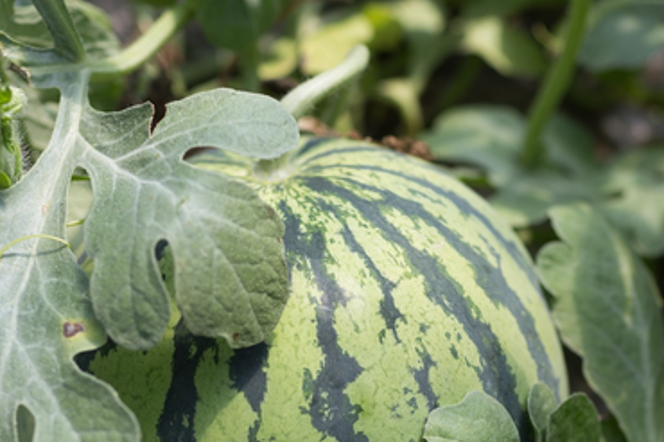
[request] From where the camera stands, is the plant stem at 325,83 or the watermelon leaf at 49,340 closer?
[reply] watermelon leaf
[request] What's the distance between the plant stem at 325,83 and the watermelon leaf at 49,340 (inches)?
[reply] 7.1
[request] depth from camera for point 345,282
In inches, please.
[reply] 20.6
